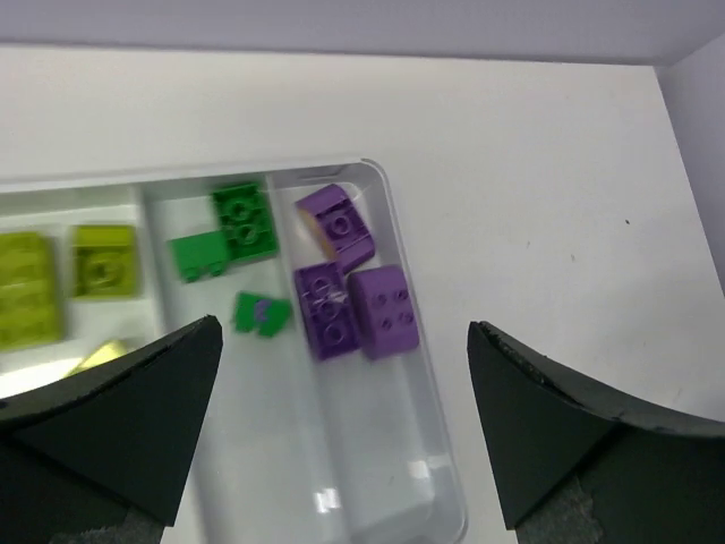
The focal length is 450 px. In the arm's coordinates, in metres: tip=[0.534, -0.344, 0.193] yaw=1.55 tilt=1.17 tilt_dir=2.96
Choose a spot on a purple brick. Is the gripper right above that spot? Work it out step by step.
Purple brick: pixel (329, 212)
Spot straight below the gripper: (263, 357)
Error right in the picture ≈ 0.035 m
Error up in the picture ≈ 0.101 m
Picture right, in the arm's axes = (cos(yaw), sin(yaw)) = (cos(1.55), sin(1.55)) = (0.021, 1.000)
Picture up, in the arm's axes = (-sin(yaw), cos(yaw)) = (-1.000, 0.021)
Move = error right × picture right + error up × picture up = 0.035 × (0.021, 1.000) + 0.101 × (-1.000, 0.021) = (-0.100, 0.037) m
New position = tip + move = (0.534, -0.344) + (-0.100, 0.037) = (0.434, -0.307) m
Distance to move = √((-0.100)² + 0.037²) = 0.107 m
Lined up (within 0.02 m)? 0.107 ≥ 0.02, so no
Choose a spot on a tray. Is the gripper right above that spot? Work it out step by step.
Tray: pixel (318, 452)
Spot straight below the gripper: (263, 357)
Error right in the picture ≈ 0.042 m
Error up in the picture ≈ -0.062 m
Picture right, in the arm's axes = (cos(yaw), sin(yaw)) = (cos(1.55), sin(1.55)) = (0.021, 1.000)
Picture up, in the arm's axes = (-sin(yaw), cos(yaw)) = (-1.000, 0.021)
Move = error right × picture right + error up × picture up = 0.042 × (0.021, 1.000) + (-0.062) × (-1.000, 0.021) = (0.063, 0.041) m
New position = tip + move = (0.534, -0.344) + (0.063, 0.041) = (0.597, -0.303) m
Distance to move = √(0.063² + 0.041²) = 0.075 m
Lined up (within 0.02 m)? 0.075 ≥ 0.02, so no
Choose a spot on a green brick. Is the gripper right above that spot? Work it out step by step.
Green brick: pixel (240, 204)
Spot straight below the gripper: (263, 357)
Error right in the picture ≈ -0.026 m
Error up in the picture ≈ 0.097 m
Picture right, in the arm's axes = (cos(yaw), sin(yaw)) = (cos(1.55), sin(1.55)) = (0.021, 1.000)
Picture up, in the arm's axes = (-sin(yaw), cos(yaw)) = (-1.000, 0.021)
Move = error right × picture right + error up × picture up = -0.026 × (0.021, 1.000) + 0.097 × (-1.000, 0.021) = (-0.098, -0.024) m
New position = tip + move = (0.534, -0.344) + (-0.098, -0.024) = (0.436, -0.368) m
Distance to move = √((-0.098)² + (-0.024)²) = 0.101 m
Lined up (within 0.02 m)? 0.101 ≥ 0.02, so no
